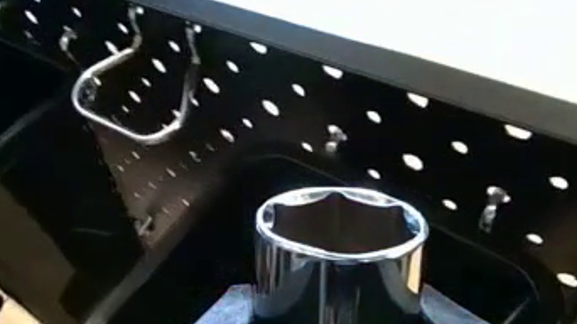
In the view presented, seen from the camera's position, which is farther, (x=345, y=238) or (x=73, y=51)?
(x=73, y=51)

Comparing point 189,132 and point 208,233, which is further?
point 189,132

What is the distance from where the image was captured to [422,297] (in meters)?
0.09

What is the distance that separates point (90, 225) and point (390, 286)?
215 mm

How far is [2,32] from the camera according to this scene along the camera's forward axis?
0.24 meters

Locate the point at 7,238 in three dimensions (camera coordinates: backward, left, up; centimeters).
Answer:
(-22.7, 11.9, -3.3)

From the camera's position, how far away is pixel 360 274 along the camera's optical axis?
0.08 m

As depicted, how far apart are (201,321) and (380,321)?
2.8cm

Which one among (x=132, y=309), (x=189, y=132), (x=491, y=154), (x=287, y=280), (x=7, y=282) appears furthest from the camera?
(x=7, y=282)

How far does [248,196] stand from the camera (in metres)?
0.18

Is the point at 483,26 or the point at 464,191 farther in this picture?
the point at 483,26

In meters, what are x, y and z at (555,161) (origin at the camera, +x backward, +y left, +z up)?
(-0.117, -0.057, 0.000)

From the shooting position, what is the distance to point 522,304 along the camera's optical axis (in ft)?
0.45

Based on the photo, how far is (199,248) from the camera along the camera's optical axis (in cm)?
17.2

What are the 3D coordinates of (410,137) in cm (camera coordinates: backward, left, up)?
(-14.0, -3.1, 0.6)

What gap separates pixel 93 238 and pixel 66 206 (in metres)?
0.03

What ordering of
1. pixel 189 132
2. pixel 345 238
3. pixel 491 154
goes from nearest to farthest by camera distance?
1. pixel 345 238
2. pixel 491 154
3. pixel 189 132

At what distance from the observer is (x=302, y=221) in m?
0.10

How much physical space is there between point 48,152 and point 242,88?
10.2 cm

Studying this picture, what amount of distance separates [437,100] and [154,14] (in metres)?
0.09

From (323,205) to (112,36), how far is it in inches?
4.93

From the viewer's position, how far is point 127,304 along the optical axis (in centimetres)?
15.6

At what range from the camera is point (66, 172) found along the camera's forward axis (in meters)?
0.24
